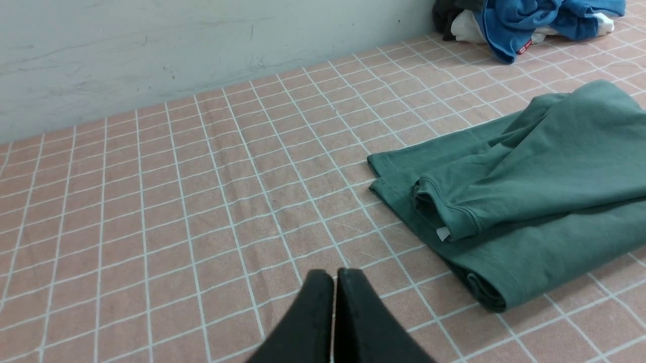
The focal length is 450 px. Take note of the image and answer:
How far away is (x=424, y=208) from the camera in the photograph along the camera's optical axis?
1.536ft

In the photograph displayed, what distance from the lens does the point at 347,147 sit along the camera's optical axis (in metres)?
0.60

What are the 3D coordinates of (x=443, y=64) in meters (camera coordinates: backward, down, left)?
(-0.743, -0.200, -0.193)

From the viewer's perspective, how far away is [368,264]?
440 mm

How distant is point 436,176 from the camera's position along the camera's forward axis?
1.559 ft

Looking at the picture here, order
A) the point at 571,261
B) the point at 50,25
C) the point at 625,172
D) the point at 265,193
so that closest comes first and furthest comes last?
1. the point at 571,261
2. the point at 625,172
3. the point at 265,193
4. the point at 50,25

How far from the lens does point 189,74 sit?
778 mm

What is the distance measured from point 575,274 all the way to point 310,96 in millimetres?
462

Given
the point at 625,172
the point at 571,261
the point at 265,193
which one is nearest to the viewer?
the point at 571,261

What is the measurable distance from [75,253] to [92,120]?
1.057ft

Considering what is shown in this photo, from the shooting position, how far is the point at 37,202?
58.5cm

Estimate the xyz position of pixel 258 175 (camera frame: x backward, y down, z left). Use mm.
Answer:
(-574, -15, 84)

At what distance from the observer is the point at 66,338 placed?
419mm

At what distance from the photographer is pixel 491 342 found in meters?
0.36

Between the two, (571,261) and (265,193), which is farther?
(265,193)

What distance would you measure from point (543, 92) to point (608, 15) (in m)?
0.25

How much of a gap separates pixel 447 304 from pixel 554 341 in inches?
3.35

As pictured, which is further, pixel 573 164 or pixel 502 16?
pixel 502 16

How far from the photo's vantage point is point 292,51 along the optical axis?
32.48 inches

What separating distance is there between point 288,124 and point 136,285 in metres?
0.31

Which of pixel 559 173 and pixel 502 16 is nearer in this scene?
pixel 559 173

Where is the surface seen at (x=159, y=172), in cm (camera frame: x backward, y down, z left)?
(-60.7, -2.0, 21.9)

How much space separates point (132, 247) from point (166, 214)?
0.182 ft
